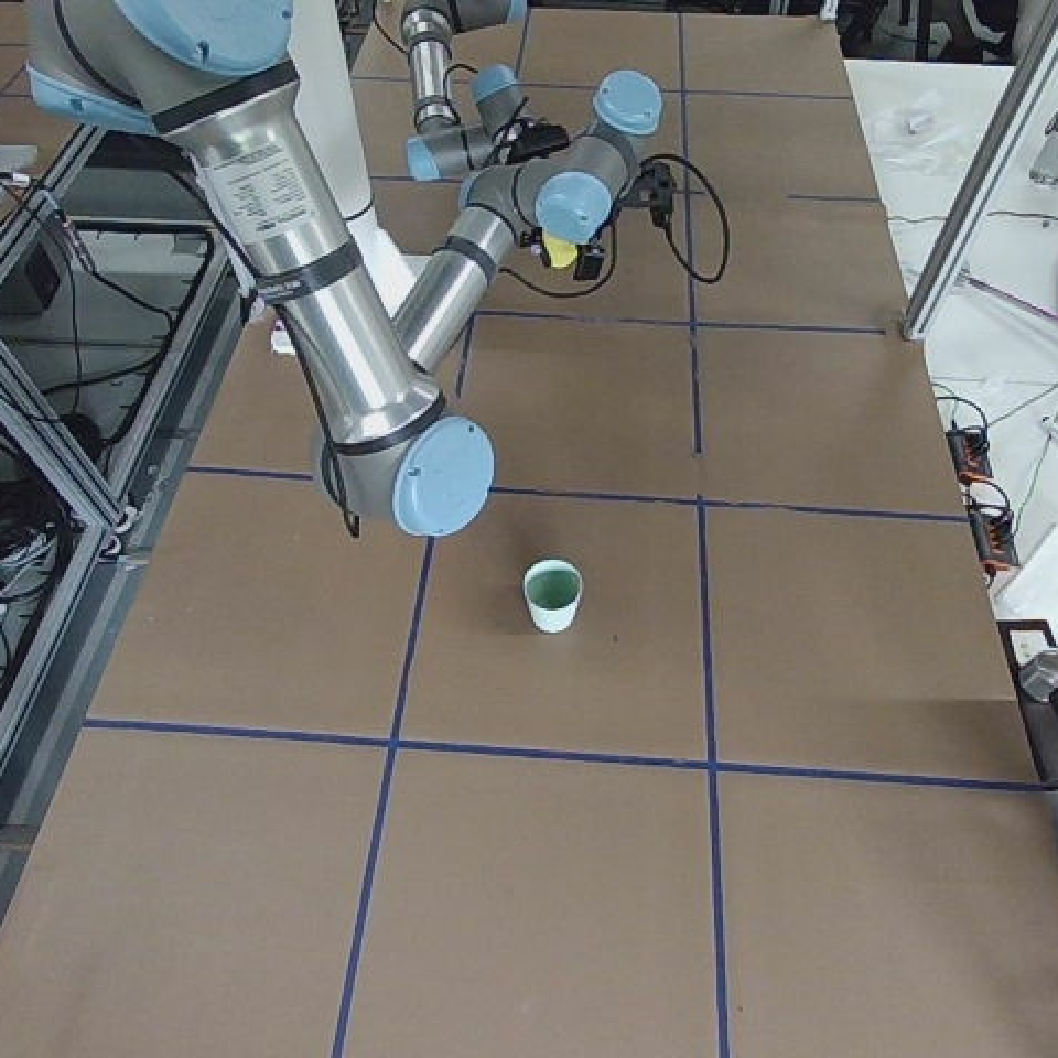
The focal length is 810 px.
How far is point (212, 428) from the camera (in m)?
1.313
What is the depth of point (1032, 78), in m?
1.058
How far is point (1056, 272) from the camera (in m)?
1.683
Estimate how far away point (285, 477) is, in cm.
126.5
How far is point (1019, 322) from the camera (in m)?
1.626
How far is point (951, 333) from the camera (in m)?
1.603
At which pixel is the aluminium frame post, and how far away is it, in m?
(1054, 38), 1.017 m
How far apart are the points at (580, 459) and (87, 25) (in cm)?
84.5
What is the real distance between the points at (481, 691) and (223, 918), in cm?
38.5
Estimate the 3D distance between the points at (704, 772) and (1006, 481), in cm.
79.9
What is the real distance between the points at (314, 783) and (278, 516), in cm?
41.6
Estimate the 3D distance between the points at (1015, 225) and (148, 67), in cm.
183.6
